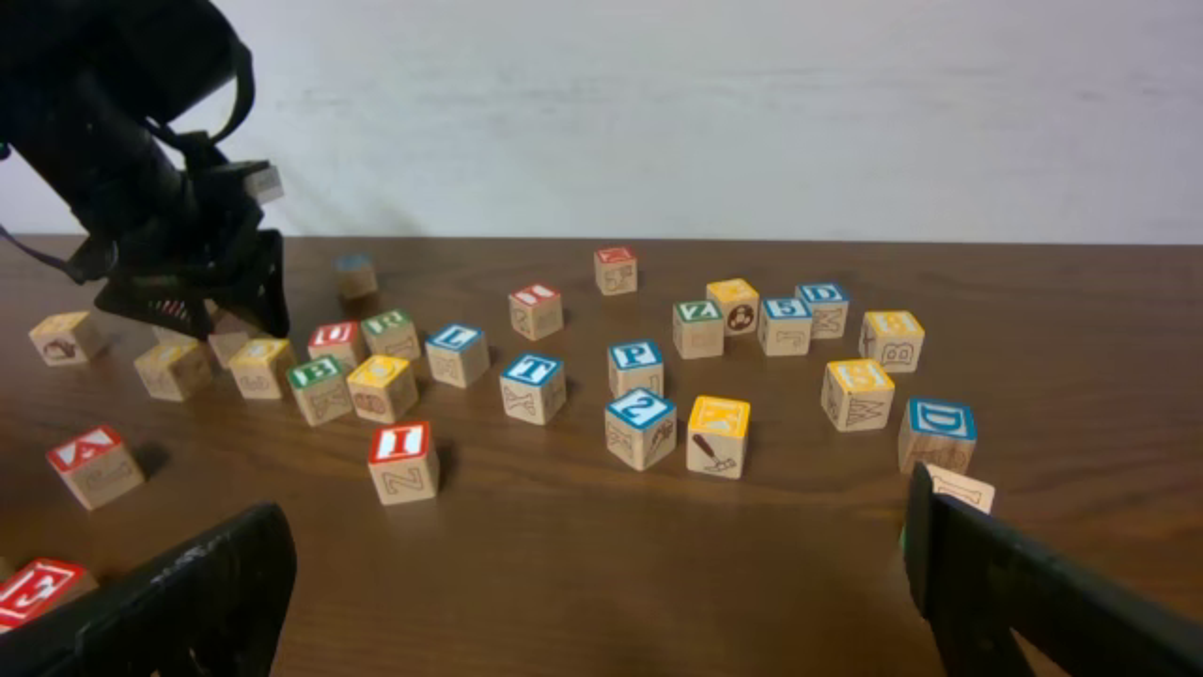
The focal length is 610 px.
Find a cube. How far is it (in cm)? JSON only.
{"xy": [641, 414], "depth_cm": 33.6}
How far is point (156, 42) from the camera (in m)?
0.326
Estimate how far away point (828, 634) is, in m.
0.255
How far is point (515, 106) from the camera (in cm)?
57.6
